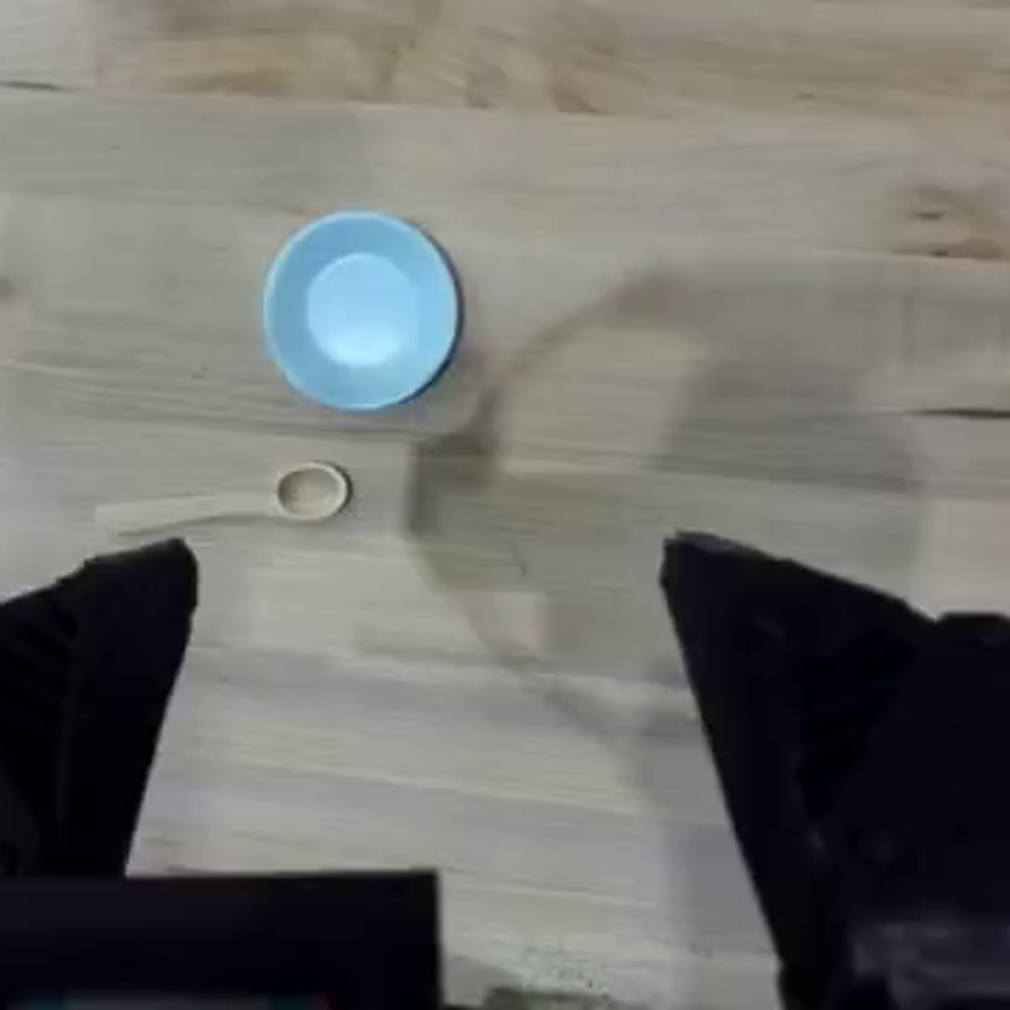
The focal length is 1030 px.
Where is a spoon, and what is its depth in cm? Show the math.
Location: (228, 506)
Endpoints: (101, 505), (350, 490)
Apparent size = √((350 - 101)² + (505 - 490)²) = 249 px
Real size ≈ 11.0 cm
Distance = focal length × real size / apparent size = 1030 × 11.0 / 249 = 45.5 cm
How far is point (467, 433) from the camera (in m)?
0.421
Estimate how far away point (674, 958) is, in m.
0.439
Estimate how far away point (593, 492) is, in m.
0.418
